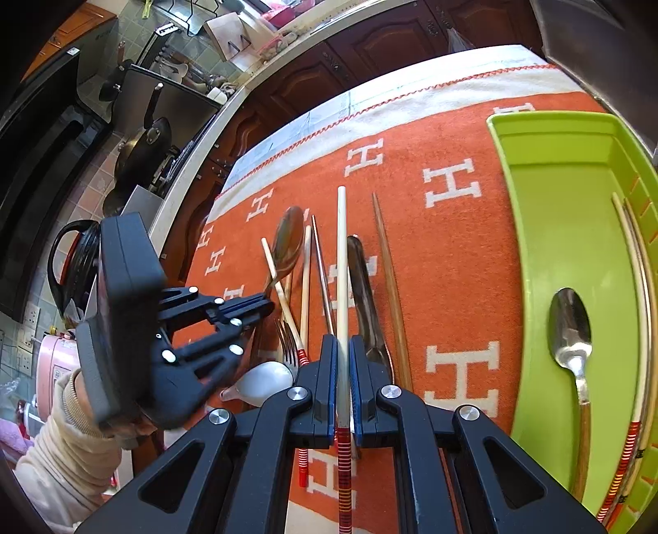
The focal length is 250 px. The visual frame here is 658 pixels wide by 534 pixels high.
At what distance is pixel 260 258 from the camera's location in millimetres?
290

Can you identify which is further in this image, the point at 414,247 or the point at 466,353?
the point at 414,247

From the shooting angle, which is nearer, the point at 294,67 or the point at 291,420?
the point at 291,420

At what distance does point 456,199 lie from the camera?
0.172 meters

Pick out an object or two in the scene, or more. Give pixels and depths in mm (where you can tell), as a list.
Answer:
- brown chopstick [391,288]: 173 mm
- white ceramic spoon [263,382]: 184 mm
- cream chopstick [341,267]
- dark metal spoon [362,288]: 178 mm
- green tray [555,206]
- fork [288,341]: 206 mm

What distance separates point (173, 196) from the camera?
468 mm

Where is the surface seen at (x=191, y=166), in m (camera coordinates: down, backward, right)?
(-0.291, -0.513, -0.379)

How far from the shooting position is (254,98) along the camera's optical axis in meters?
0.745

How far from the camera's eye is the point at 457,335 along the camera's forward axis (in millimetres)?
140

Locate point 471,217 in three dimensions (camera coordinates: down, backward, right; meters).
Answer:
(-0.046, -0.161, 0.095)

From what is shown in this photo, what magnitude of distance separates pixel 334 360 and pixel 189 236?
56.7 cm

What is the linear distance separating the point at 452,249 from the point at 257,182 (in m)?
0.346

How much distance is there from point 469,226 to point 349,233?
104mm

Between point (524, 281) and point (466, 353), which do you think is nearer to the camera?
point (524, 281)

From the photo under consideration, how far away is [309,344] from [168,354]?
11.2cm

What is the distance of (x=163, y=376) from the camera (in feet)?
0.393

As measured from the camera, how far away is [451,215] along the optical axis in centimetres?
17.1

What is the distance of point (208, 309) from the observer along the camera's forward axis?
19.1cm
